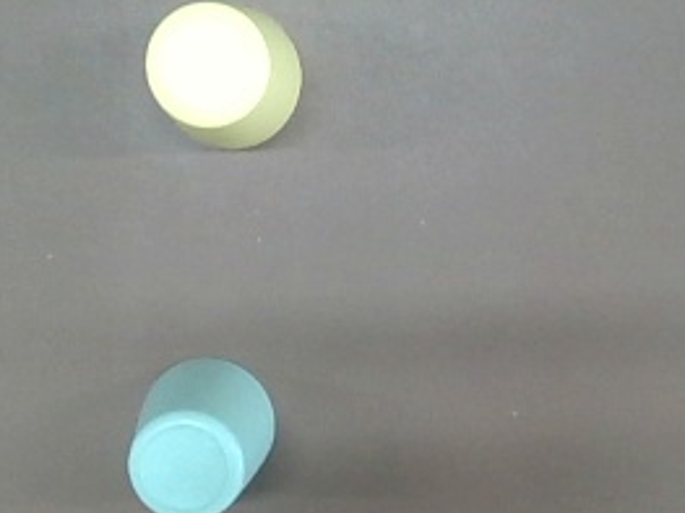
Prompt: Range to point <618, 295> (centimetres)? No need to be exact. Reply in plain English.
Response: The range from the camera to point <618, 295> is 55 cm.

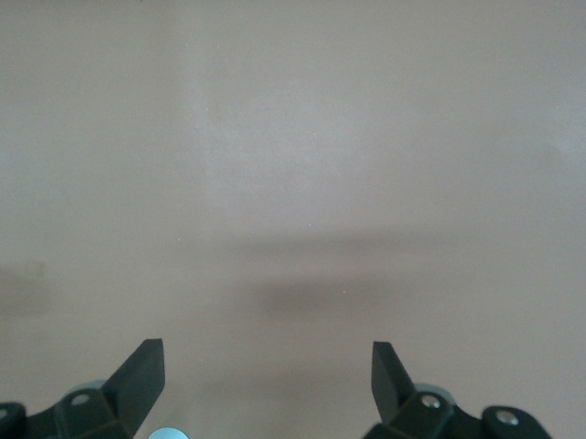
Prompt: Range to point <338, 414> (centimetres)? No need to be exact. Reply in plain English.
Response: The range from the camera to point <338, 414> is 58 cm.

